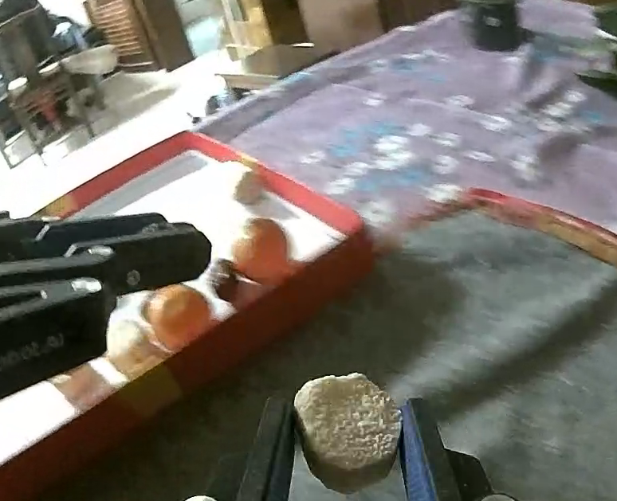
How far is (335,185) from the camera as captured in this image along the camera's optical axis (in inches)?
13.61

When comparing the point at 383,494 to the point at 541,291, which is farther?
the point at 541,291

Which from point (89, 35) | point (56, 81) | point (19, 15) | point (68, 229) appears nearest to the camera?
point (68, 229)

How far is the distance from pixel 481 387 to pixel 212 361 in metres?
0.122

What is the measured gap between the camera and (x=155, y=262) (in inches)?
6.06

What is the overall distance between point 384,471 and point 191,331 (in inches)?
5.68

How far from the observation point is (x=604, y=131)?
322mm

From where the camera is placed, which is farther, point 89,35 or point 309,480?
point 89,35

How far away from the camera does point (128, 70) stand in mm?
3934

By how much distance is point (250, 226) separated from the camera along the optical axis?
25.9cm

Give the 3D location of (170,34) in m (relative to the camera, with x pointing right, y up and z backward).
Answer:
(-1.102, 1.726, -3.541)

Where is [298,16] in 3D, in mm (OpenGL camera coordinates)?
(-59, 1098, -2117)

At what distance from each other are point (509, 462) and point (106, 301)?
0.153 m

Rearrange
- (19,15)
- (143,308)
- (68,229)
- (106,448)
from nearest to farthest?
1. (68,229)
2. (106,448)
3. (143,308)
4. (19,15)

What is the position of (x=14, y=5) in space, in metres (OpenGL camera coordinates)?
(-1.804, 1.527, -2.344)

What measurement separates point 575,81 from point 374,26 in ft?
4.103

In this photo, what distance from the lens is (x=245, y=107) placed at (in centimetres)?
48.3

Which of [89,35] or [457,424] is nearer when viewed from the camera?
[457,424]

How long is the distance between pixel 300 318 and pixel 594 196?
0.645ft

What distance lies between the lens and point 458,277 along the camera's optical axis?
24.3 centimetres

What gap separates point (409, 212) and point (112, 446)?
21.7 cm

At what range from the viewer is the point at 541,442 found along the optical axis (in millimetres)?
167

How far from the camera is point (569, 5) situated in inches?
22.16
